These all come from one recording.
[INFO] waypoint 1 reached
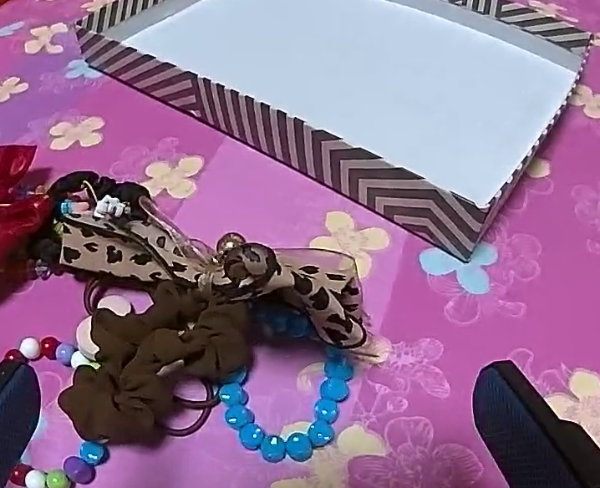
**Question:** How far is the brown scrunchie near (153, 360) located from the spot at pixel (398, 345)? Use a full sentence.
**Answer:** Between the brown scrunchie near (153, 360) and the spot at pixel (398, 345), the distance is 9.8 cm.

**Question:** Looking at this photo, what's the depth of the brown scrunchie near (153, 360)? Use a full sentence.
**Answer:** Measured from the camera, the brown scrunchie near (153, 360) is 17.6 cm away.

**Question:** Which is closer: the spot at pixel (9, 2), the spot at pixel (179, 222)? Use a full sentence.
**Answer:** Weighing the spot at pixel (9, 2) against the spot at pixel (179, 222) for camera distance, the nearer is the spot at pixel (179, 222).

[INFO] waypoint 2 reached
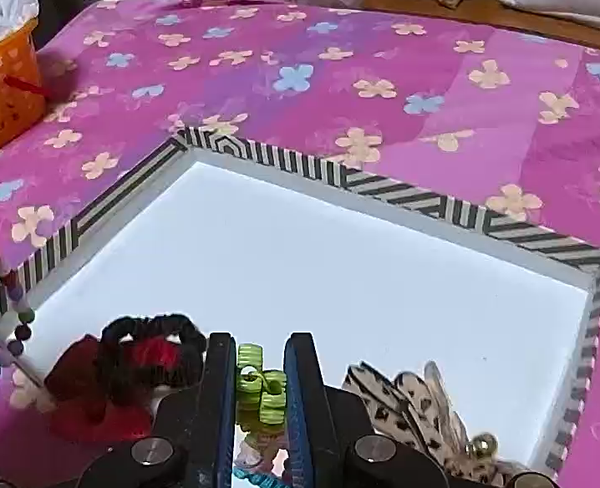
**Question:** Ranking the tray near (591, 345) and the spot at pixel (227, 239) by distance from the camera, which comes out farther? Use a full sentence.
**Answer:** Of the tray near (591, 345) and the spot at pixel (227, 239), the one farther from the camera is the spot at pixel (227, 239).

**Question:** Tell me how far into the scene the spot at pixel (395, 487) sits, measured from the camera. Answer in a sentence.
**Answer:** The distance between the camera and the spot at pixel (395, 487) comes out to 7.2 cm.

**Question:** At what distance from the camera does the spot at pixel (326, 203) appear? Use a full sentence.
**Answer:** Seen from the camera, the spot at pixel (326, 203) lies at a depth of 36.5 cm.

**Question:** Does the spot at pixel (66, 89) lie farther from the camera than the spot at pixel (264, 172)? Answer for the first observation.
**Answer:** Yep

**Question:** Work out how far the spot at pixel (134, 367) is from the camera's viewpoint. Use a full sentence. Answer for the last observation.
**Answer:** The spot at pixel (134, 367) has a depth from the camera of 25.2 cm.

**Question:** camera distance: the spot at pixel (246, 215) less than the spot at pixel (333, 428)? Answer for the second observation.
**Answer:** Nope

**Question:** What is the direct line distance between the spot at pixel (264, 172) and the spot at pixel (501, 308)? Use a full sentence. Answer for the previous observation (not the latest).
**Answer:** The spot at pixel (501, 308) lies at a distance from the spot at pixel (264, 172) of about 14.2 cm.

